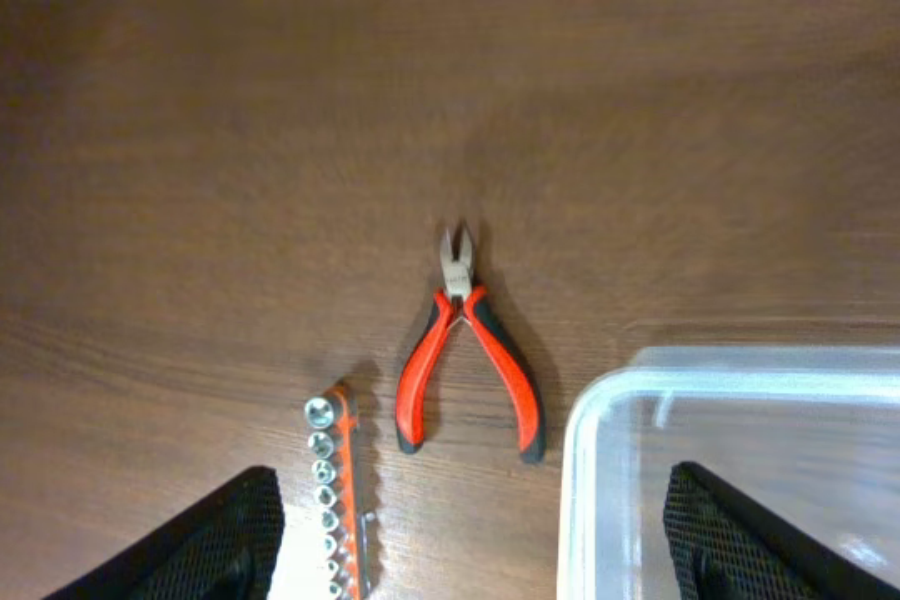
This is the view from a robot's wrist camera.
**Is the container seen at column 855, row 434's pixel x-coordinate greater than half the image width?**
Yes

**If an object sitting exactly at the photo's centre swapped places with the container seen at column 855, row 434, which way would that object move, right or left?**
Right

